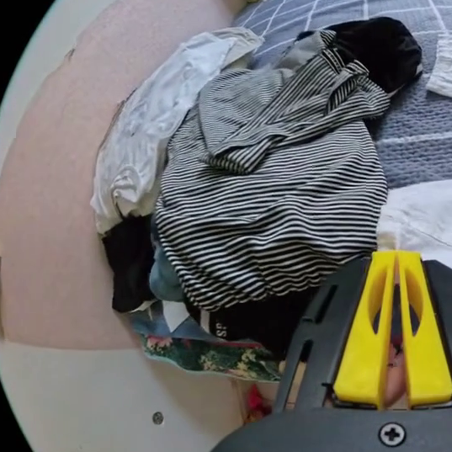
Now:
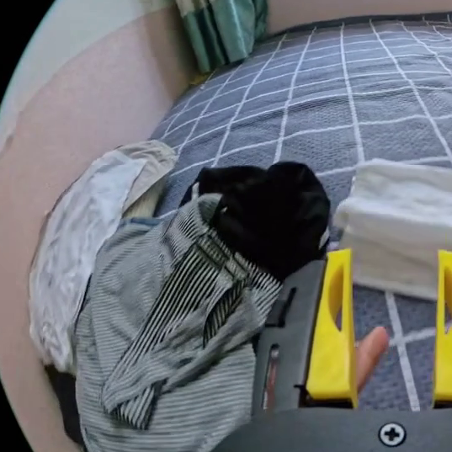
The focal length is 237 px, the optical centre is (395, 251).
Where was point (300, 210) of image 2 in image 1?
[402, 44]
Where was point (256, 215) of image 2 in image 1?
[364, 46]
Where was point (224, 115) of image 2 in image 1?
[300, 11]
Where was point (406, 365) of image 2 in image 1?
out of view
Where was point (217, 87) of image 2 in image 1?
out of view
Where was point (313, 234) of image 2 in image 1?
[413, 61]
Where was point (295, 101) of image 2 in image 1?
out of view
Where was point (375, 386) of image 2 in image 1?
out of view
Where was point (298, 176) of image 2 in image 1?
[397, 26]
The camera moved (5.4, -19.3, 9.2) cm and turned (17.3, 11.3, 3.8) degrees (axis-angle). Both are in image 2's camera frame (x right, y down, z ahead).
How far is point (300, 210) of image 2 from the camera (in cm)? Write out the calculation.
Same point in image 1: (402, 44)
Lens distortion: too large to triangulate
Estimated depth: about 32.6 cm
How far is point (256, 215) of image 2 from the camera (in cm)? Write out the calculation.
Same point in image 1: (364, 46)
Lens distortion: too large to triangulate
Estimated depth: about 30.7 cm
